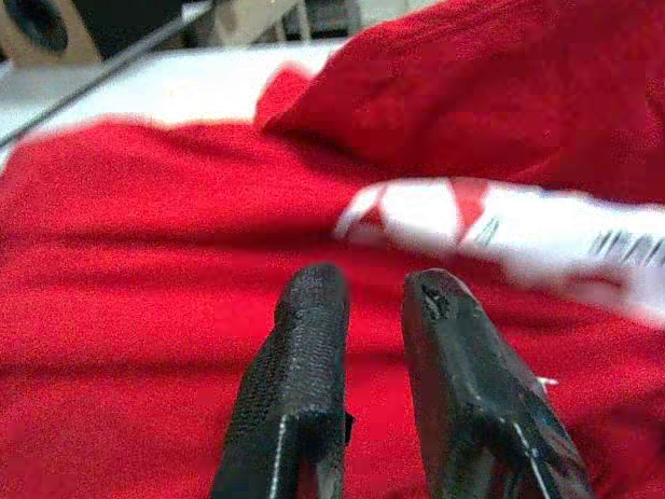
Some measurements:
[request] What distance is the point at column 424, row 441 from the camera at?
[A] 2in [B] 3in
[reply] [B] 3in
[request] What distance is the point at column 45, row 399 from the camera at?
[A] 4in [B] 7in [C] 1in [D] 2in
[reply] [B] 7in
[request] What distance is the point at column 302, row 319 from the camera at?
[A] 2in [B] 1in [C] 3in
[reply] [C] 3in
